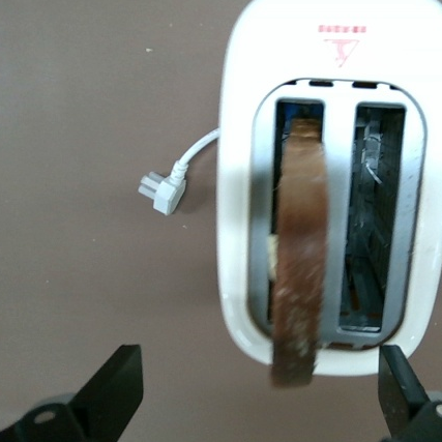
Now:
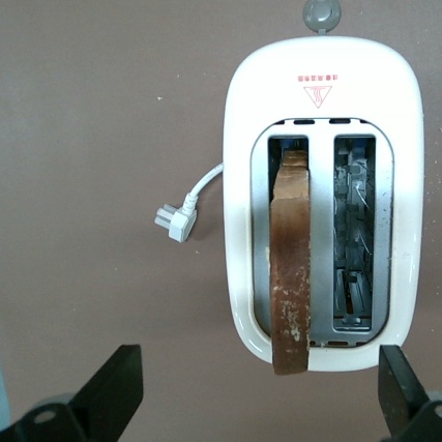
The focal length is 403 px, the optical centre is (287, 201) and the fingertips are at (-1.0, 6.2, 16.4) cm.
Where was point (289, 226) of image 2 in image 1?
[303, 213]
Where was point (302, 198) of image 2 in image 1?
[318, 178]
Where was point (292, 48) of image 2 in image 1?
out of view
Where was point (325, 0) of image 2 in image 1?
out of view
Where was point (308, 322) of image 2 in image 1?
[317, 334]
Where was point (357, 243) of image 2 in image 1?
[363, 228]
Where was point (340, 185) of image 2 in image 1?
[352, 162]
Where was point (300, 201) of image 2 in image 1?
[316, 182]
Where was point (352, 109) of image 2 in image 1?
[381, 71]
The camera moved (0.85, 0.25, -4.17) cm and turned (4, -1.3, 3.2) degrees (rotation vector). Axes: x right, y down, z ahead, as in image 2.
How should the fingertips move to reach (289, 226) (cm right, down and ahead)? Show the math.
Match in image 1: (303, 213)
Lens distortion: small
Corrected for the turn = (303, 213) rotated by (-4, 1.3, -3.2) degrees = (314, 240)
Disparity in x = 314 − 289 = 25 px
Pixels from centre = 314 − 287 = 27 px
Depth = (focal length × move right − pixels from centre × move ahead) ÷ disparity = (403 × 0.85 − 27 × (-4.17)) ÷ 25 = (342.55 − (-112.59)) ÷ 25 = 455.14 ÷ 25 = 18.2 cm
Right of the camera = (x − centre x) × depth ÷ focal length = (289 − 287) × 18.2 ÷ 403 = 0.1 cm
Down from the camera = (y − centre y) × depth ÷ focal length = (226 − 201) × 18.2 ÷ 403 = 1.1 cm
From the fingertips = (right, down, depth) − fingertips = (0.1, 1.1, 18.2) − (-1.0, 6.2, 16.4) = (1.1, -5.1, 1.8) cm
Between the fingers? no
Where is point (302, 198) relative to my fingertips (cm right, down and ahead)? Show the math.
Match in image 1: (318, 178)
Lens distortion: small
Corrected for the turn = (318, 178) rotated by (-4, 1.3, -3.2) degrees = (327, 204)
Disparity in x = 327 − 302 = 25 px
Pixels from centre = 327 − 287 = 40 px
Depth = (focal length × move right − pixels from centre × move ahead) ÷ disparity = (403 × 0.85 − 40 × (-4.17)) ÷ 25 = (342.55 − (-166.8)) ÷ 25 = 509.35 ÷ 25 = 20.4 cm
Right of the camera = (x − centre x) × depth ÷ focal length = (302 − 287) × 20.4 ÷ 403 = 0.8 cm
Down from the camera = (y − centre y) × depth ÷ focal length = (198 − 201) × 20.4 ÷ 403 = -0.2 cm
From the fingertips = (right, down, depth) − fingertips = (0.8, -0.2, 20.4) − (-1.0, 6.2, 16.4) = (1.8, -6.4, 4.0) cm
Between the fingers? no
